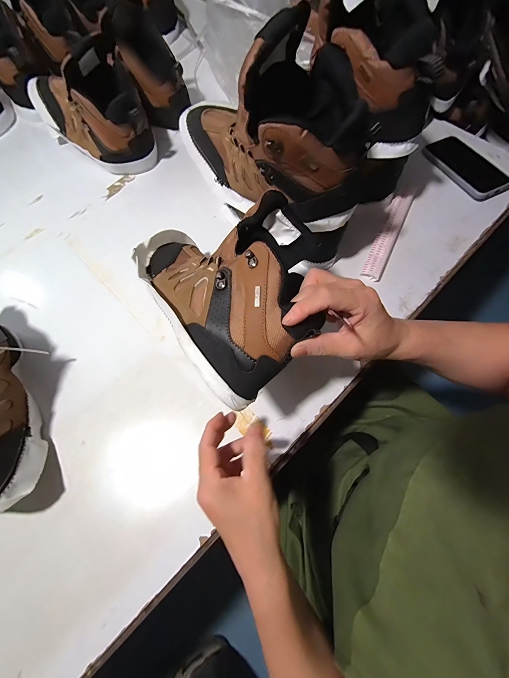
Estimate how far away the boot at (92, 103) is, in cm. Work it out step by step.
Opposite edges: (78, 42), (145, 172)
True size ≈ 27.8 cm
Size in the image = √((145 − 78)² + (172 − 42)²) = 146 px
Focal length ≈ 290 px
Depth = focal length × true size ÷ size in the image = 290 × 27.8 ÷ 146 = 55.2 cm
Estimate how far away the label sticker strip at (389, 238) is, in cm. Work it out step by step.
Opposite edges: (405, 193), (368, 280)
True size ≈ 16.1 cm
Size in the image = √((405 − 368)² + (280 − 193)²) = 95 px
Depth = focal length × true size ÷ size in the image = 290 × 16.1 ÷ 95 = 49.1 cm
